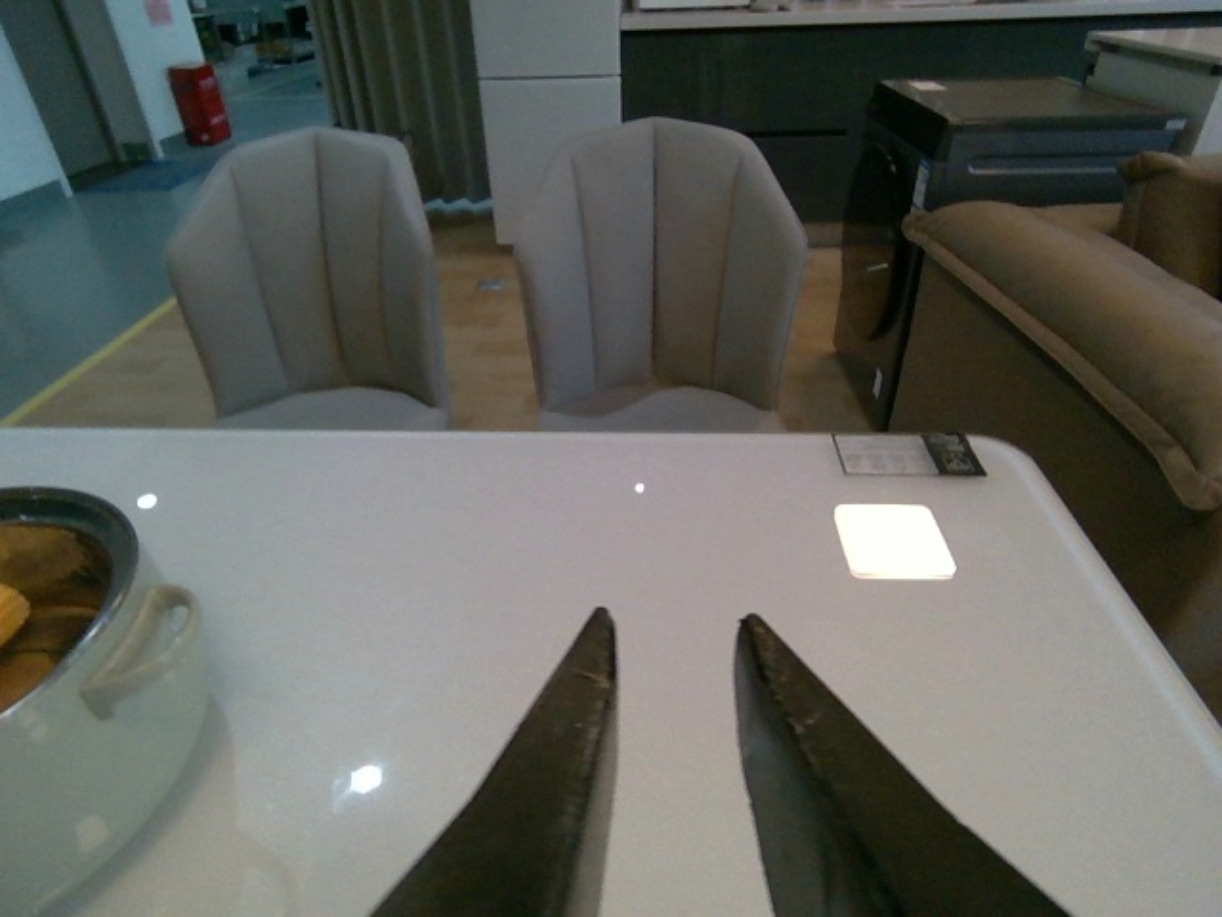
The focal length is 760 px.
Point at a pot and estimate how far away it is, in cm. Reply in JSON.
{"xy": [86, 746], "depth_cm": 36.9}
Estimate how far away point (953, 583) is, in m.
0.62
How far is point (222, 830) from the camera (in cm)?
43.9
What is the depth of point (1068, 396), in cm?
121.8
